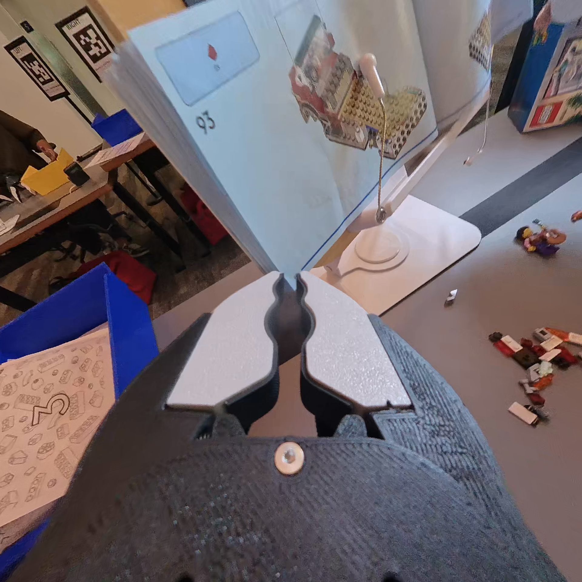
Checking the white stand at (x=441, y=249) against pixel (x=344, y=305), the one with less depth is pixel (x=344, y=305).
From pixel (x=344, y=305) to the white stand at (x=441, y=249) it is 0.30 metres.
The distance between the camera and pixel (x=269, y=93) comes out to 0.12 metres.
Pixel (x=105, y=401) lies at roughly 0.30 metres from the camera.
